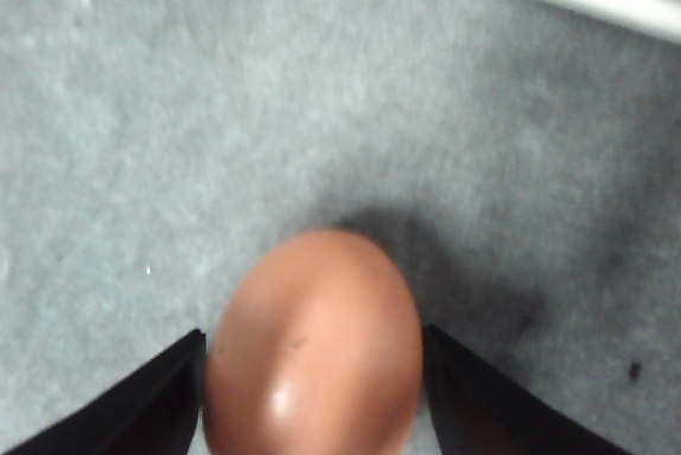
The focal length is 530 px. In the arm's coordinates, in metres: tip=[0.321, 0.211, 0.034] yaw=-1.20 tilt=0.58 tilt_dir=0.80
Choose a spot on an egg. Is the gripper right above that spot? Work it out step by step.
Egg: at (312, 377)
Spot straight below the gripper: (316, 345)
Error right in the picture: about 0.007 m
Error up in the picture: about -0.003 m
Picture right, in the arm's axes = (cos(yaw), sin(yaw)) = (cos(-1.20), sin(-1.20)) = (0.362, -0.932)
Picture up, in the arm's axes = (-sin(yaw), cos(yaw)) = (0.932, 0.362)
Move = error right * picture right + error up * picture up = 0.007 * (0.362, -0.932) + (-0.003) * (0.932, 0.362) = (0.000, -0.008) m
Target = tip + move = (0.321, 0.211) + (0.000, -0.008) = (0.321, 0.203) m
Distance to move = sqrt(0.000^2 + (-0.008)^2) = 0.008 m
Lined up (within 0.02 m)? 0.008 < 0.02, so yes
